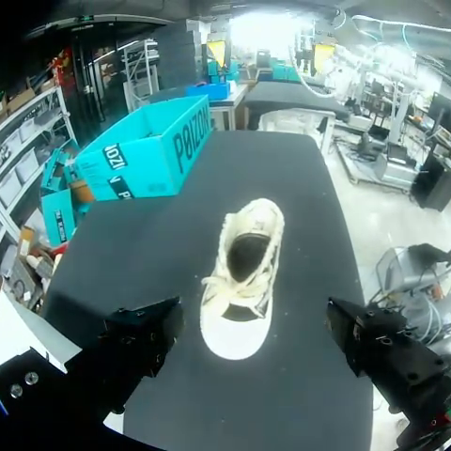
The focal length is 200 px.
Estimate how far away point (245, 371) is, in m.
0.221
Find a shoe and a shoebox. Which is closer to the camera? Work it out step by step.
Shoe: at (243, 276), depth ≈ 23.3 cm
Shoebox: at (146, 151), depth ≈ 34.0 cm
Comparison: 23.3 < 34.0
Answer: shoe
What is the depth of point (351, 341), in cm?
6.9
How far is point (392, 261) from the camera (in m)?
0.849
